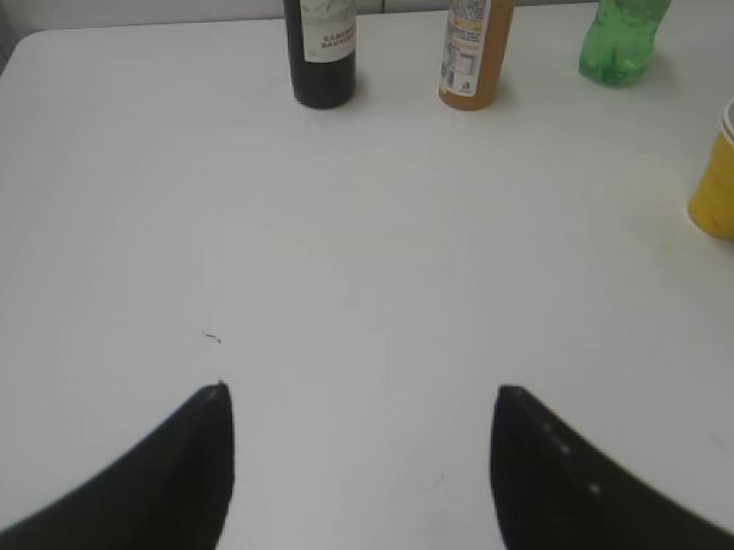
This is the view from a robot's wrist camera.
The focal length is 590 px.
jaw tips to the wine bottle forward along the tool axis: 437 millimetres.
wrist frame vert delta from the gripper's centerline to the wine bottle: Up: 69 millimetres.
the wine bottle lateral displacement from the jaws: Left: 27 millimetres.
